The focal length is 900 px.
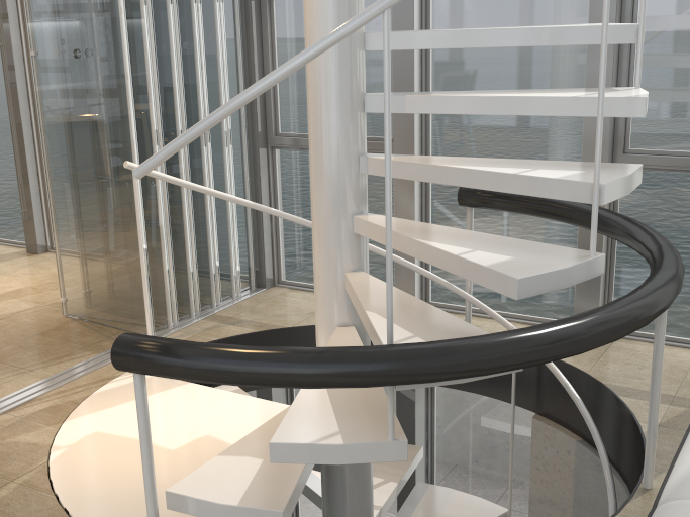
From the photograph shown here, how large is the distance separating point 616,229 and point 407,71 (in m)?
1.37

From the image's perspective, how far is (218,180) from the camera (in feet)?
15.3

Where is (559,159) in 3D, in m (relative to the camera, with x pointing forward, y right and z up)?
(4.09, 0.97, 0.45)

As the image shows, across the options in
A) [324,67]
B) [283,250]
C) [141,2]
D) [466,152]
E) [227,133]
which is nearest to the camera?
[324,67]

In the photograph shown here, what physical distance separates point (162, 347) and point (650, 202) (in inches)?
99.8

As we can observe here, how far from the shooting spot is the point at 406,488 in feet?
15.8

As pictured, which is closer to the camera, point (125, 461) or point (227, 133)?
point (125, 461)

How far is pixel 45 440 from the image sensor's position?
10.6ft

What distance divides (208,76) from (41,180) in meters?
1.87

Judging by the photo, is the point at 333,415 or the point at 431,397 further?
the point at 431,397

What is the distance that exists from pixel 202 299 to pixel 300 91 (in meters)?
1.20

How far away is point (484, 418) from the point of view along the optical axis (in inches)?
185

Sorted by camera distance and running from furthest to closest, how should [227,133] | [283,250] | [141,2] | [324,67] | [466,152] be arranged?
[283,250], [227,133], [466,152], [141,2], [324,67]

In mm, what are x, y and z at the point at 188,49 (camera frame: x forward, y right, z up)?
(4333, -756, 1006)

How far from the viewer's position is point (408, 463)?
424 cm

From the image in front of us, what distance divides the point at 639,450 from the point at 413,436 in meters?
1.68

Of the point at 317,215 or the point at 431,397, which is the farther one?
the point at 431,397

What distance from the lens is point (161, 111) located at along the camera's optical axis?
414 cm

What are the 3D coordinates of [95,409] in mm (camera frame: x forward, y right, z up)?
(3490, -982, -594)

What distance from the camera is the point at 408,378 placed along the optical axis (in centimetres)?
211

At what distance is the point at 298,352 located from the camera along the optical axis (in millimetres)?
2112

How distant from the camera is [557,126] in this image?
406cm

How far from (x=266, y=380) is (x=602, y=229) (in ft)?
6.01
